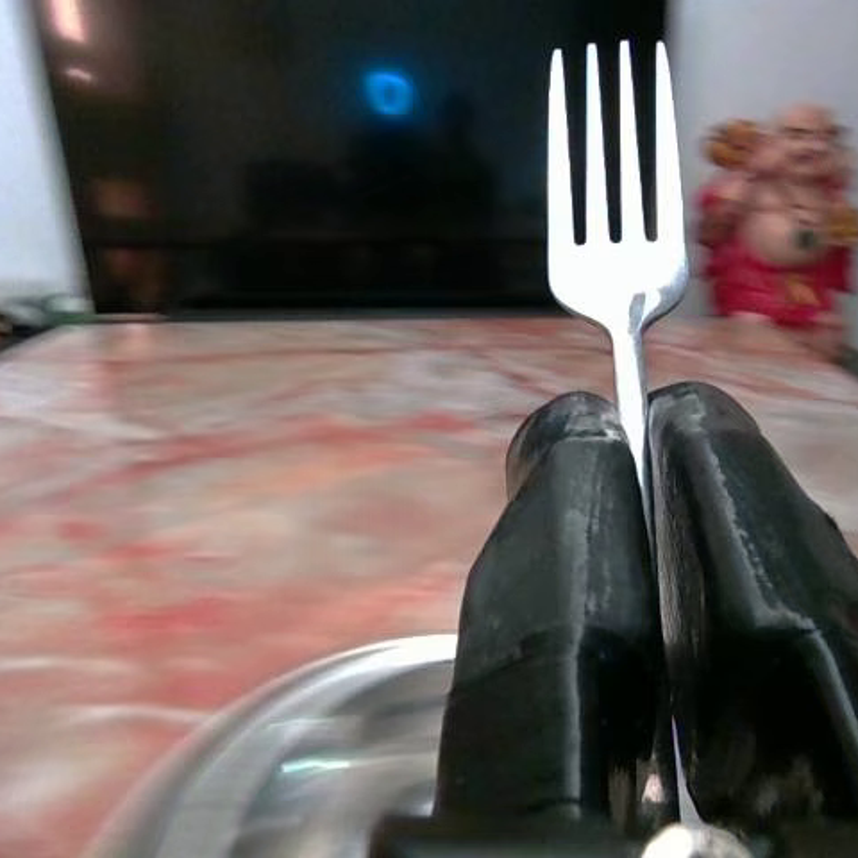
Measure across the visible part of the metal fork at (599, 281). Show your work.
True size ≈ 2.2 cm
Opposite edges: (549, 281), (685, 281)
Size in pixels = 685 - 549 = 136 px
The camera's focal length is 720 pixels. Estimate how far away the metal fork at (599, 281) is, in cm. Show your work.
Distance from the camera = focal length × true size / size in pixels = 720 × 2.2 / 136 = 11.6 cm
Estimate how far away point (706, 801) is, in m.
0.071
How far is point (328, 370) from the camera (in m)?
0.759
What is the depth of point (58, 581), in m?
0.367
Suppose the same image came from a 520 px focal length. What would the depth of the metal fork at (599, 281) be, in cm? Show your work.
Distance from the camera = focal length × true size / size in pixels = 520 × 2.2 / 136 = 8.4 cm
